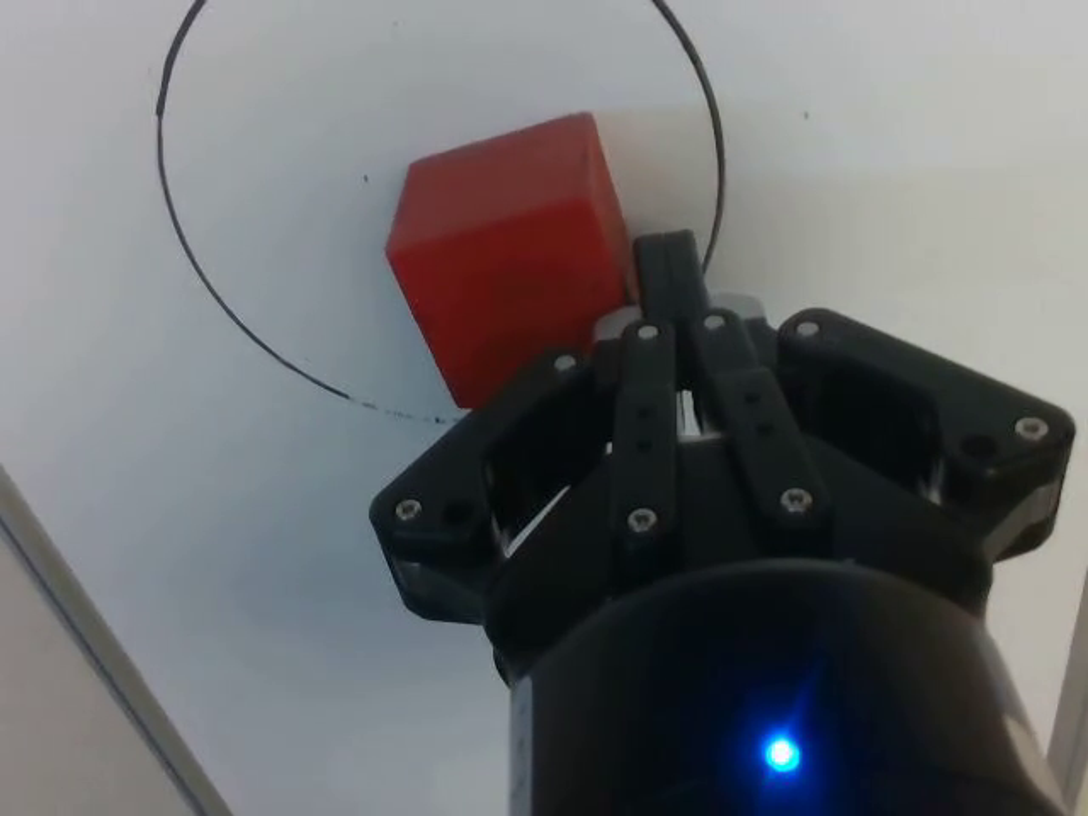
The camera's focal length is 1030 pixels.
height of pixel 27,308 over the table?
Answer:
Around 0 millimeters.
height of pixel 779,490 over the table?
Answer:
Around 148 millimeters.
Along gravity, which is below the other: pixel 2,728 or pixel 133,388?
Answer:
Pixel 133,388.
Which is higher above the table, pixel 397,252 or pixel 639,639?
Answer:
Pixel 639,639.
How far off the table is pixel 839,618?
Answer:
Around 176 millimeters.
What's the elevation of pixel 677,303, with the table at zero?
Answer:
Around 75 millimeters.
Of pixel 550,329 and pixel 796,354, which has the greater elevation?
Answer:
Pixel 796,354.
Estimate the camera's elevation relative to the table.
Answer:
Around 254 millimeters.
